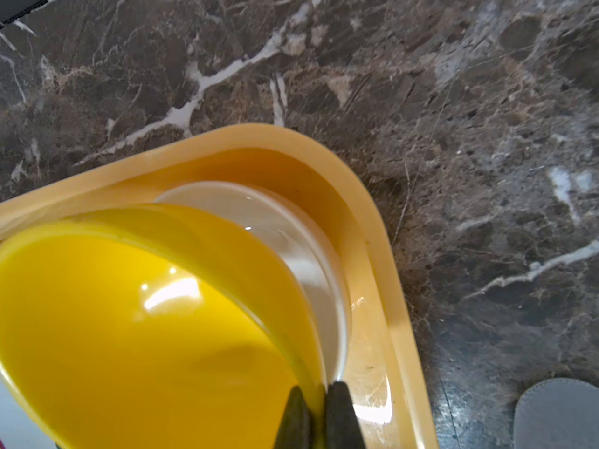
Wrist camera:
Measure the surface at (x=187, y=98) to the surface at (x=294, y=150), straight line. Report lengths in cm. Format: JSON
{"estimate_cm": 12.7}
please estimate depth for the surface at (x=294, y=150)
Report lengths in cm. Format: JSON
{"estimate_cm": 10.6}
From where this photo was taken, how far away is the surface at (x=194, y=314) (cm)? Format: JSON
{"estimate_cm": 13.9}
